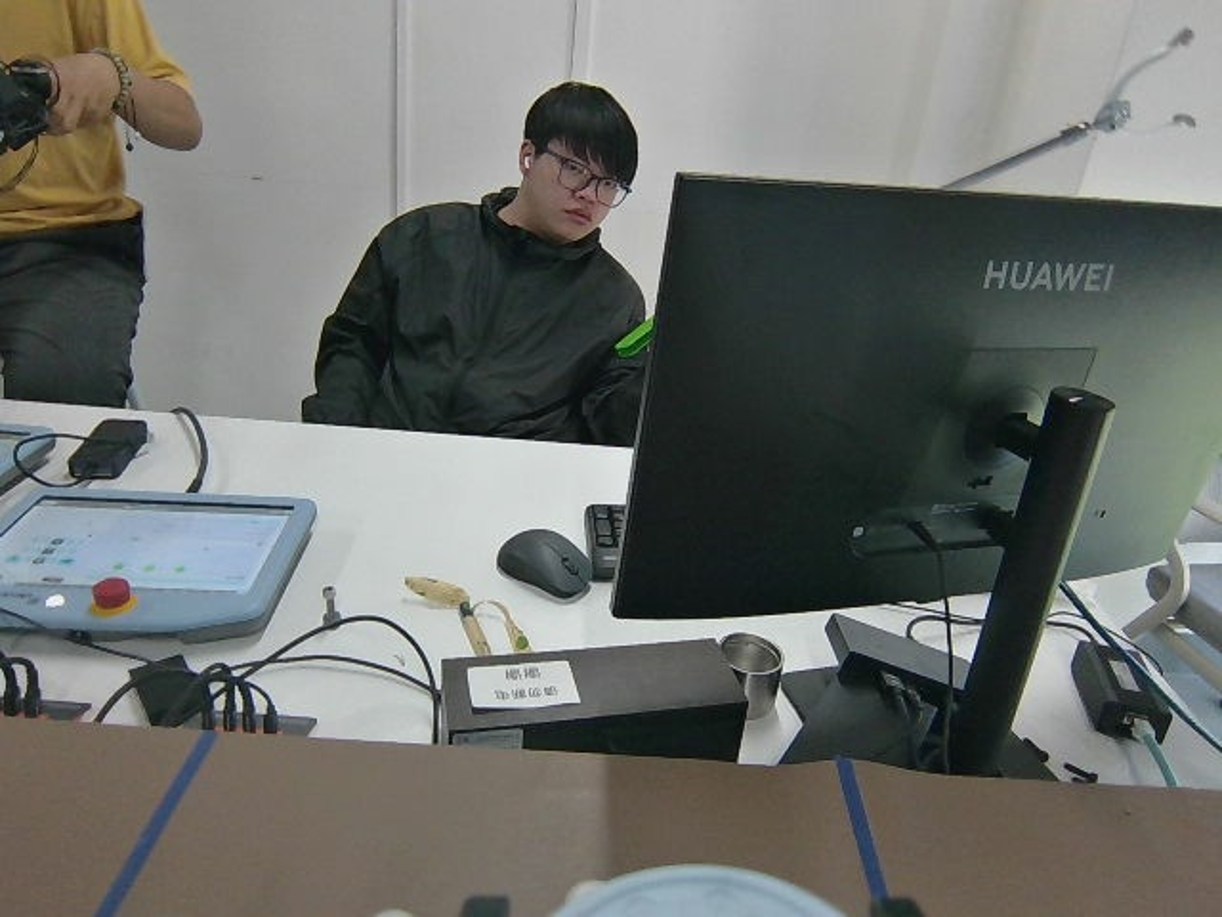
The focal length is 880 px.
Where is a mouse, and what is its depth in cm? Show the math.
Position in the image: (541, 558)
Edge pixels: (507, 542), (588, 579)
Apparent size = sqrt((588 - 507)**2 + (579 - 542)**2) = 89 px
Actual size ~ 9.5 cm
Distance from the camera = focal length * actual size / apparent size = 880 * 9.5 / 89 = 93.9 cm
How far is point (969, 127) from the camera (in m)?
1.914
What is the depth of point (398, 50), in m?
2.105
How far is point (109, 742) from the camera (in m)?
0.533
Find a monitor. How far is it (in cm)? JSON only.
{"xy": [863, 354], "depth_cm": 57.0}
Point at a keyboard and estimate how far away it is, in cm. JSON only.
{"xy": [604, 516], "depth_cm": 100.7}
